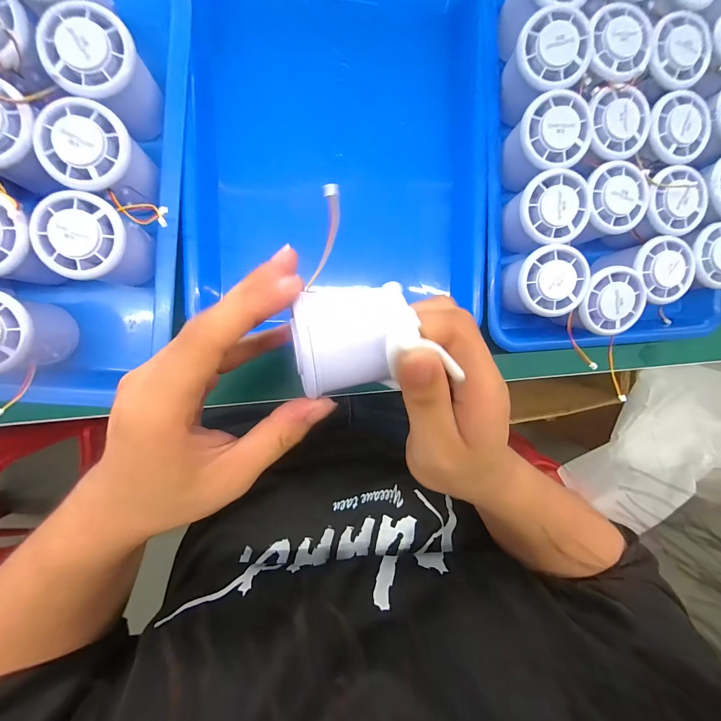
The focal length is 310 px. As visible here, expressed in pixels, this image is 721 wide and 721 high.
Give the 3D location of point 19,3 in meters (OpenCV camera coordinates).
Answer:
(-0.212, -0.222, 0.193)

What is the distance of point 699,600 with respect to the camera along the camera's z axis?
791 mm

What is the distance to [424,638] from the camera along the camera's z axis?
202 millimetres

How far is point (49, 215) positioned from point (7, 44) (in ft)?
0.342

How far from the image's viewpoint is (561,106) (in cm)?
23.5

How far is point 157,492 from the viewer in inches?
5.83

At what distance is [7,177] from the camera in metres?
0.201

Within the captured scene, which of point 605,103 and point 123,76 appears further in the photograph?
point 605,103

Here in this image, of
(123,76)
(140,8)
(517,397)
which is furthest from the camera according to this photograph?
(517,397)

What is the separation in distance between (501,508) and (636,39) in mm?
368

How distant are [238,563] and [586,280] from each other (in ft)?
1.265

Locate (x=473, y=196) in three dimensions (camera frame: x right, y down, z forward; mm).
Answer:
(100, -145, 274)

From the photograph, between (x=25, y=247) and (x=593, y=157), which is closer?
(x=25, y=247)

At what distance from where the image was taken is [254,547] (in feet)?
0.932

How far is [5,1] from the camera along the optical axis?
0.193 m

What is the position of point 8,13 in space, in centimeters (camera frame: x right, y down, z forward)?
(-21.7, -21.4, 19.2)

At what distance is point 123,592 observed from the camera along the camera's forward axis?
0.866ft

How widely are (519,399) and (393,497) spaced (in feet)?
1.931

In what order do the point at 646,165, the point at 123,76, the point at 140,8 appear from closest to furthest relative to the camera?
the point at 123,76 < the point at 140,8 < the point at 646,165

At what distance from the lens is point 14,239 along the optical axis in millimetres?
203

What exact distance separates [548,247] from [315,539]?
0.318 m

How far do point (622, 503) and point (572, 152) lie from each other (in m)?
0.712
